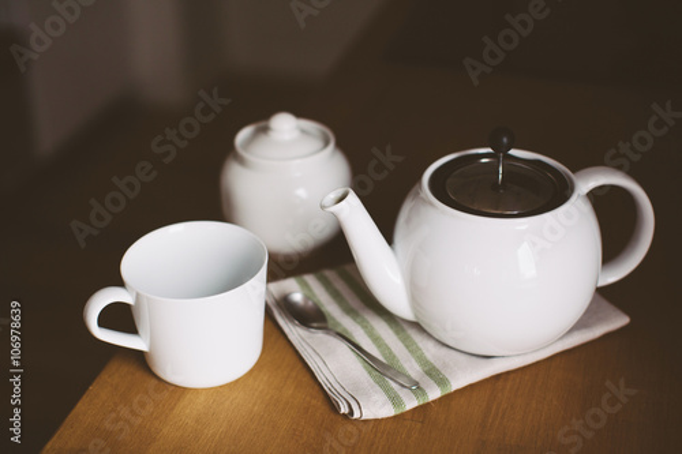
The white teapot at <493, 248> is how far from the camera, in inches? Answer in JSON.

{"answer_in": 24.8}

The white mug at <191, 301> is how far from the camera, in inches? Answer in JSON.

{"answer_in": 24.7}

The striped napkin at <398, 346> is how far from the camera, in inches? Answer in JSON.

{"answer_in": 27.5}

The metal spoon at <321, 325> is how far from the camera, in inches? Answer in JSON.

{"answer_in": 28.2}

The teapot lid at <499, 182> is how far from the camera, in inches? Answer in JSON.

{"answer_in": 25.8}

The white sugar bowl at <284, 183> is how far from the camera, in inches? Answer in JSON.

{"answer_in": 29.9}

